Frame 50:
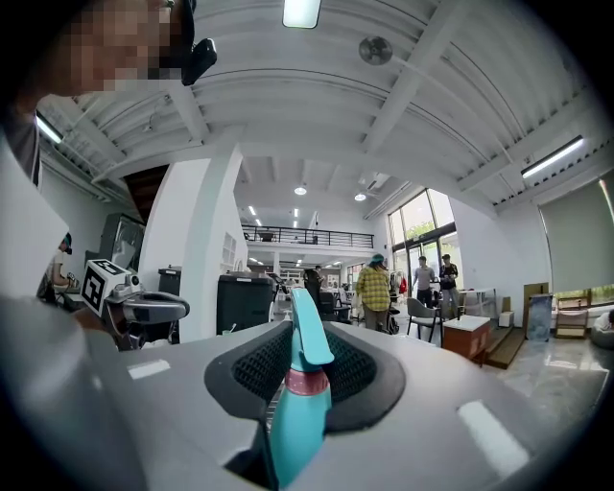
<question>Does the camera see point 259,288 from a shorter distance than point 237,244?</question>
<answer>yes</answer>
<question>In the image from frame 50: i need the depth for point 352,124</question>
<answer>1.2 metres</answer>
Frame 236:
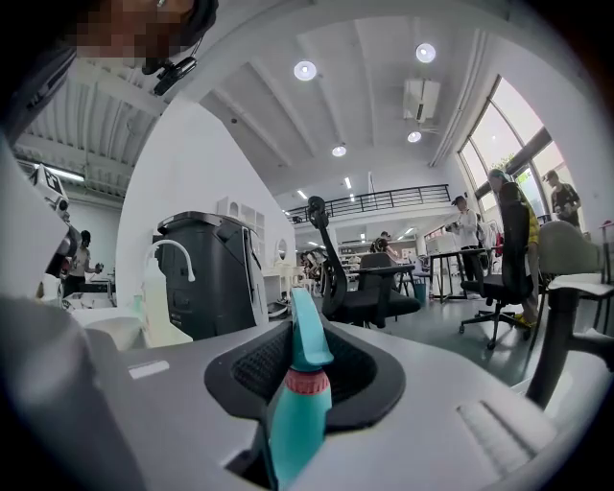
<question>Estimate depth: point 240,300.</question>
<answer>0.9 metres</answer>
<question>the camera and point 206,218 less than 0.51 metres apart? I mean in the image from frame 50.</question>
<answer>no</answer>
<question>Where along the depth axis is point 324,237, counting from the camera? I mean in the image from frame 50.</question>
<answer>7.5 metres</answer>
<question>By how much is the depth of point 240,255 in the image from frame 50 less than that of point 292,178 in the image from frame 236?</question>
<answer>2.9 metres</answer>
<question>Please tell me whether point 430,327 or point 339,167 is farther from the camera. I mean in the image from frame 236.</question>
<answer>point 339,167</answer>
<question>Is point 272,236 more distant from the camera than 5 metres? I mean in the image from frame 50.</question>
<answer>yes</answer>
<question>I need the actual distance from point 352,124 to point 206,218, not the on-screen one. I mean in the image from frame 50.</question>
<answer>1.7 metres</answer>
